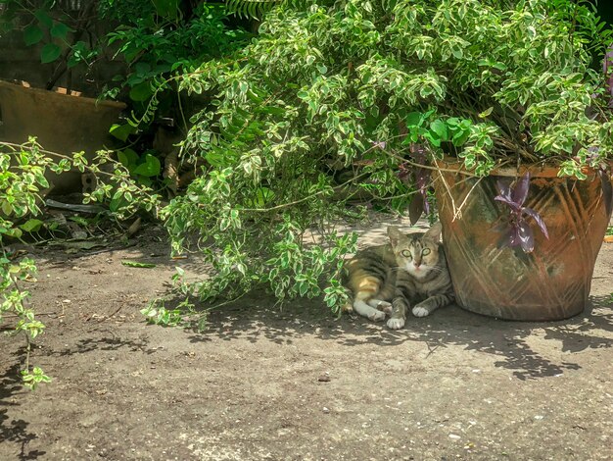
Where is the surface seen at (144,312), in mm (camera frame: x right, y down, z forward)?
(-777, 392, 3680)

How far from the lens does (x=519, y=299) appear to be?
12.8 feet

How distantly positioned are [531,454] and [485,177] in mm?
1607

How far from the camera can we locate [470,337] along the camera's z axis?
375cm

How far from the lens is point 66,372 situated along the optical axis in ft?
10.9

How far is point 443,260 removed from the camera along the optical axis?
441 cm

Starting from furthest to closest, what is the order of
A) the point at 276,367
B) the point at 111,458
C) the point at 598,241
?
the point at 598,241, the point at 276,367, the point at 111,458

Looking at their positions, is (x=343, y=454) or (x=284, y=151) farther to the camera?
(x=284, y=151)

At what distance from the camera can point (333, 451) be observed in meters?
2.65

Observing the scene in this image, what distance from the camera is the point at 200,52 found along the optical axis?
616cm

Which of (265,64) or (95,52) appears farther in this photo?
(95,52)

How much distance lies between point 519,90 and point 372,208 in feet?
11.0

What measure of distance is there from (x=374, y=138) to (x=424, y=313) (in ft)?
3.16

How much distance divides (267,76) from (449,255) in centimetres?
136

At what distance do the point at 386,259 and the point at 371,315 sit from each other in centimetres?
60

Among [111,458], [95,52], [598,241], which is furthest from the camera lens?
[95,52]

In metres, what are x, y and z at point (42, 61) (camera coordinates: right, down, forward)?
(-2.14, -1.37, 6.21)

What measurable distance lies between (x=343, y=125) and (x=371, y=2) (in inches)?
28.8

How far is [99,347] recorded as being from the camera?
11.9ft

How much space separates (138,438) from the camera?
273 cm

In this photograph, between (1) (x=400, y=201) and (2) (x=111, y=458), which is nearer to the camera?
(2) (x=111, y=458)

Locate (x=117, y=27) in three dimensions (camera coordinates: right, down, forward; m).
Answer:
(-1.64, -1.75, 6.66)

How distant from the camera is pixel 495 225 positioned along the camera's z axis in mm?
3832
